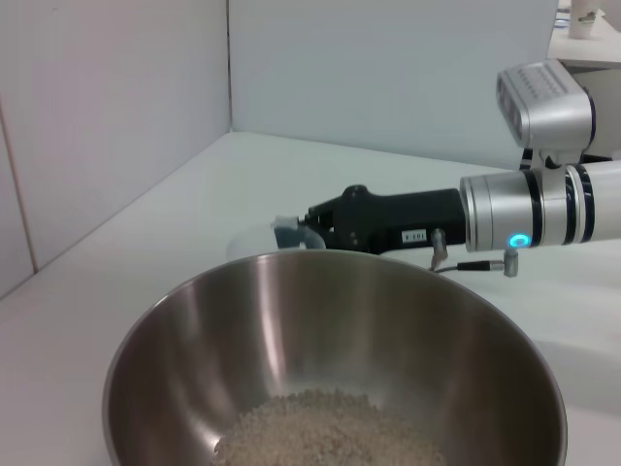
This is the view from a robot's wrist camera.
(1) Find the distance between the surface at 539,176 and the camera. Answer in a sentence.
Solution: The camera is 408 mm from the surface at 539,176.
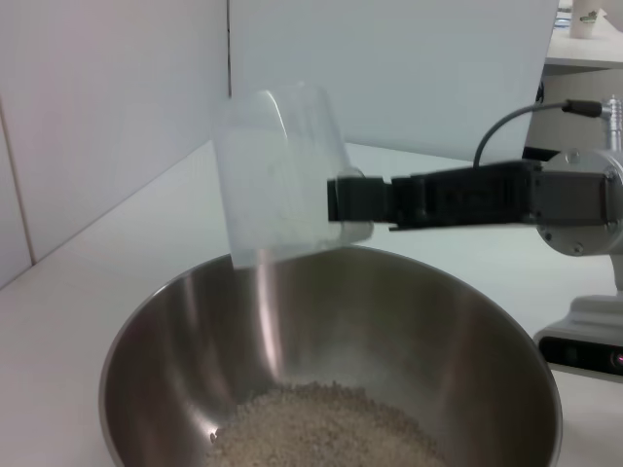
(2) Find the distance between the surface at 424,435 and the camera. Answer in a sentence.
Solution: The camera is 354 mm from the surface at 424,435.
